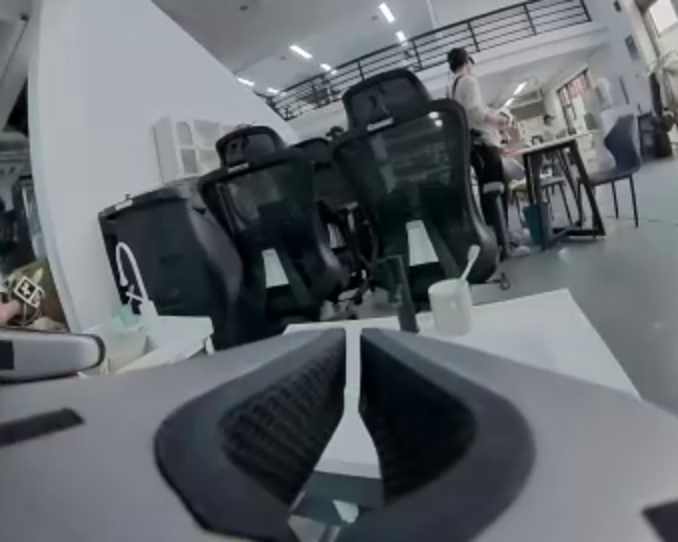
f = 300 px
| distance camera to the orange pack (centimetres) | Not in the image. |
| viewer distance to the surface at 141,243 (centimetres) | 131 |
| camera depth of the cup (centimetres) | 57 |
